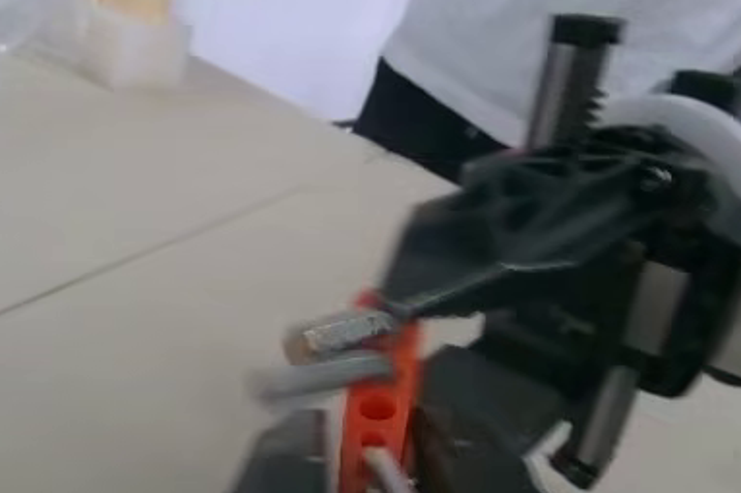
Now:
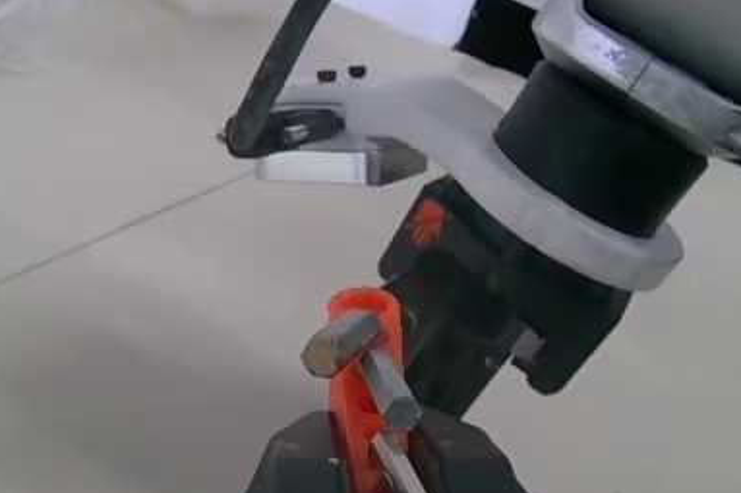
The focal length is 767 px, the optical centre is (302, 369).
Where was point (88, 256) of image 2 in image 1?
[2, 323]
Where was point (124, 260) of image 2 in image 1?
[38, 328]
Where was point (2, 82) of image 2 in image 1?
out of view
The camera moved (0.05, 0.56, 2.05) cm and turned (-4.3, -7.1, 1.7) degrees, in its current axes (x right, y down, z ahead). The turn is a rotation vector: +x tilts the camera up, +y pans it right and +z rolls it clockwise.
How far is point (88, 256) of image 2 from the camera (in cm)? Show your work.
Match in image 1: (2, 323)
Lens distortion: small
Without the rotation = (2, 323) rotated by (4.3, 7.1, -1.7) degrees = (103, 275)
Parallax in y = 275 - 256 = 19 px
Pixels from centre = 275 - 369 = -94 px
Depth = (focal length * move down - pixels from centre * move ahead) / parallax = (767 * 0.56 - (-94) * 2.05) / 19 = (429.52 - (-192.7)) / 19 = 622.22 / 19 = 32.7 cm
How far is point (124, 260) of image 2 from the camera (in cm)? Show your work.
Match in image 1: (38, 328)
Lens distortion: small
Without the rotation = (38, 328) rotated by (4.3, 7.1, -1.7) degrees = (137, 279)
Parallax in y = 279 - 260 = 19 px
Pixels from centre = 279 - 369 = -90 px
Depth = (focal length * move down - pixels from centre * move ahead) / parallax = (767 * 0.56 - (-90) * 2.05) / 19 = (429.52 - (-184.5)) / 19 = 614.02 / 19 = 32.3 cm
